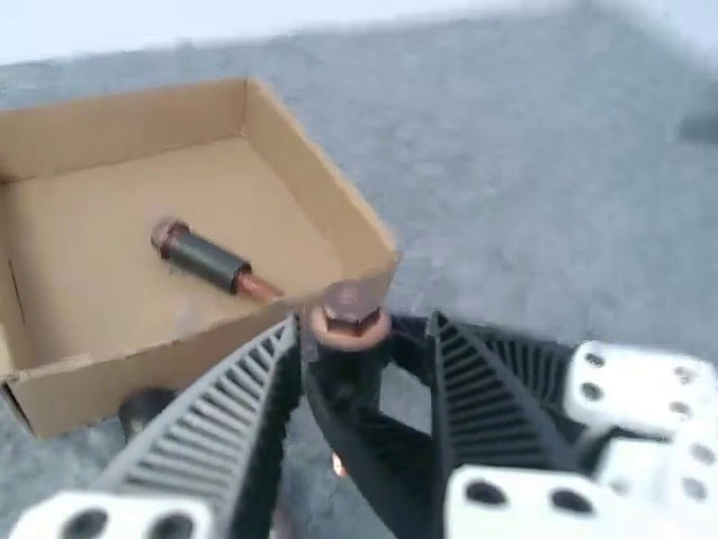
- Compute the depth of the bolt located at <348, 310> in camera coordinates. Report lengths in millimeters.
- I'd estimate 130 millimeters.
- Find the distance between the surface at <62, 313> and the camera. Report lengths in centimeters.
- Roughly 27.7 centimeters.
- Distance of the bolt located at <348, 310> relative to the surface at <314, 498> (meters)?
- Roughly 0.128 meters in a straight line.
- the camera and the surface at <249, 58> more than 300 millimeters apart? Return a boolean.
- true
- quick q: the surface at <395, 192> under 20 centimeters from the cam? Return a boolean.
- false
